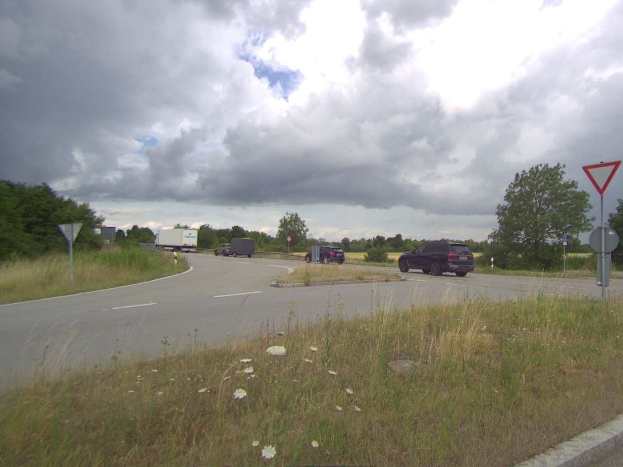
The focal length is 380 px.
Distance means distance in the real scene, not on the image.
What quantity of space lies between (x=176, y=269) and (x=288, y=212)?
37589mm

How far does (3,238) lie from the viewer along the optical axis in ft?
83.5

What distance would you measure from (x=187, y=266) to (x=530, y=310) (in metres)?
19.8

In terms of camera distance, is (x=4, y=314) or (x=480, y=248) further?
(x=480, y=248)

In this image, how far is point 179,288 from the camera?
1219 centimetres

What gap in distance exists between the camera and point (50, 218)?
3192 centimetres

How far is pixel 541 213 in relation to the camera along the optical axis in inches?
1097

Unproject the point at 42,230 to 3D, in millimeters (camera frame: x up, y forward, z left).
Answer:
(194, 31943, 21348)

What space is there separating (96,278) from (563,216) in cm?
3107

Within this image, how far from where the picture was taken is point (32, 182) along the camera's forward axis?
36.1m

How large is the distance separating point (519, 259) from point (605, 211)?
16.7 metres

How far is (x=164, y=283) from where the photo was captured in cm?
1396

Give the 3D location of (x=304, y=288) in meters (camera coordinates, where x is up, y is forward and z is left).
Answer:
(-1.65, 11.99, 0.21)

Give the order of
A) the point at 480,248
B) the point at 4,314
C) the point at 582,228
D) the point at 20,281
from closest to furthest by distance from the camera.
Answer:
1. the point at 4,314
2. the point at 20,281
3. the point at 582,228
4. the point at 480,248

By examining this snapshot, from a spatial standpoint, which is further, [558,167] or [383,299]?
[558,167]

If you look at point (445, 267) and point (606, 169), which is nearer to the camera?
point (606, 169)

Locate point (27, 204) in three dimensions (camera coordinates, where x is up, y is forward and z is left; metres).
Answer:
(2.32, 33.13, 23.31)

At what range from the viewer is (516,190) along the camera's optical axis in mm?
30515

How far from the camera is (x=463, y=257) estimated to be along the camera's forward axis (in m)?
19.1

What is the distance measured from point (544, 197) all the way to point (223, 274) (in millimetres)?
25841

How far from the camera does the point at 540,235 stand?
28082 mm

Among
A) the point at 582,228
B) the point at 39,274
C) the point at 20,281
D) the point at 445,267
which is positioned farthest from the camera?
the point at 582,228

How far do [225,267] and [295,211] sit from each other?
37.2 metres
